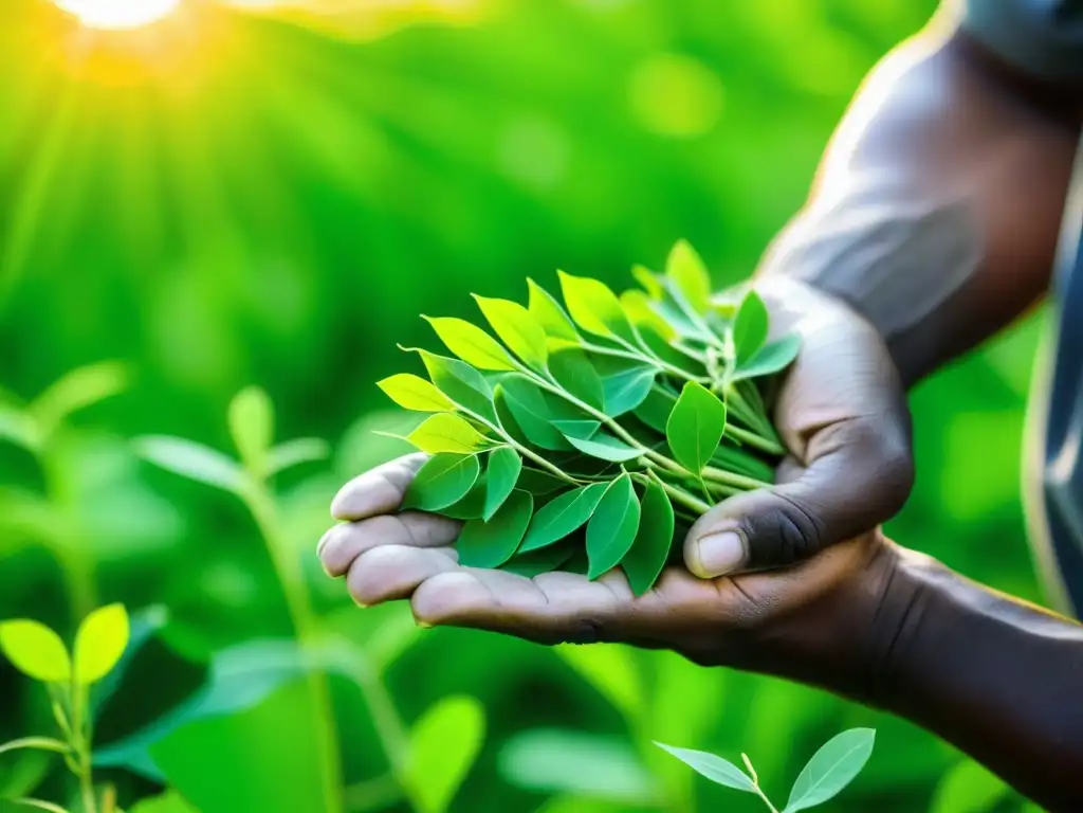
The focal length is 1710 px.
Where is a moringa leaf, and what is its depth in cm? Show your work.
Location: (649, 540)
Edges: (638, 594), (661, 486)
Apparent size = √((661 - 638)² + (594 - 486)²) = 110 px
True size ≈ 3.4 cm
Distance from the camera = focal length · true size / apparent size = 1710 · 3.4 / 110 = 52.9 cm
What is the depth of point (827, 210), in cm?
73.3
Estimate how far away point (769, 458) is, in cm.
61.3
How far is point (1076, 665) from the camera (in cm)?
57.8
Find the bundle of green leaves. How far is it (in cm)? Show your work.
Location: (593, 420)
Edges: (405, 499), (799, 346)
Apparent size = √((799 - 405)² + (499 - 346)²) = 423 px
True size ≈ 13.7 cm
Distance from the camera = focal length · true size / apparent size = 1710 · 13.7 / 423 = 55.4 cm
